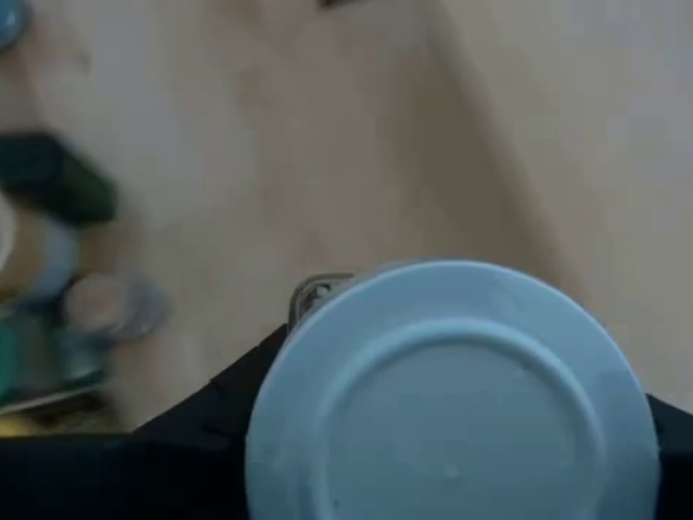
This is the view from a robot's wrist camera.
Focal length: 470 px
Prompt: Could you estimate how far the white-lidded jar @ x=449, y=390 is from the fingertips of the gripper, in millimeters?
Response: About 53 millimetres

